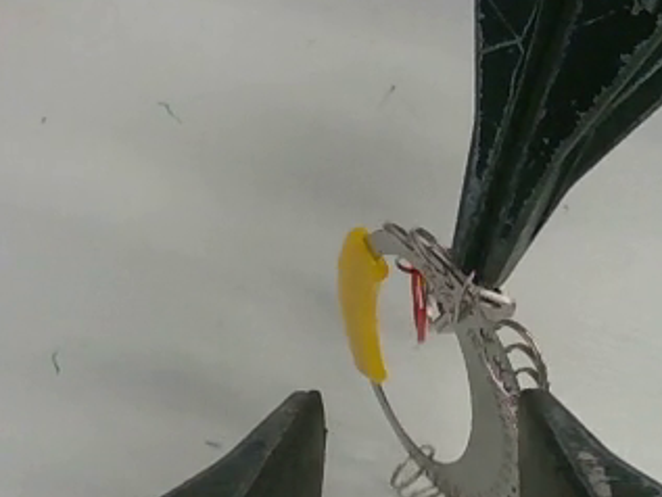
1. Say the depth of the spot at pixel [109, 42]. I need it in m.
approx. 0.433m
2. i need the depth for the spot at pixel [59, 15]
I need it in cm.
approx. 44.1cm
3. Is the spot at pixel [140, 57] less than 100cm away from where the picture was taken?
yes
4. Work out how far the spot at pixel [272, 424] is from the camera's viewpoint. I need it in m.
approx. 0.122m
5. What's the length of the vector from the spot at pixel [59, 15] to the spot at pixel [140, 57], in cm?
approx. 5.0cm
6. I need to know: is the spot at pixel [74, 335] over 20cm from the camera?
yes
